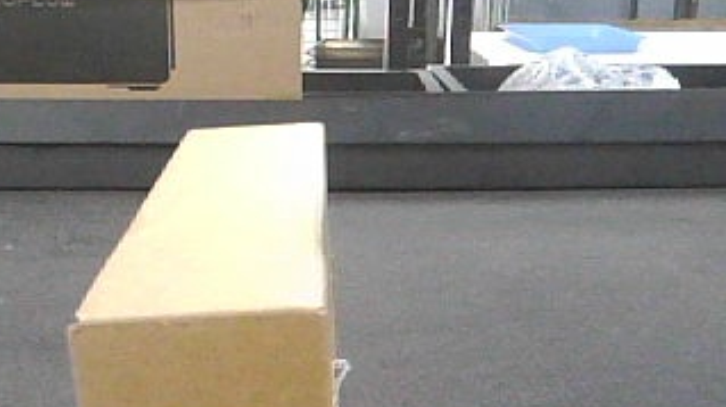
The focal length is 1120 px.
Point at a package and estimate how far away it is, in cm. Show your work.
Position in the image: (203, 351)
Endpoints: (75, 381), (332, 367)
Span in pixels = sqrt((332 - 75)^2 + (381 - 367)^2) = 257 px
Real span ≈ 5.3 cm
Distance from the camera = focal length * real span / span in pixels = 1120 * 5.3 / 257 = 23.1 cm
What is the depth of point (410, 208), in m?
0.91
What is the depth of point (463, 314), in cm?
67.6
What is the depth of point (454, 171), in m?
0.97
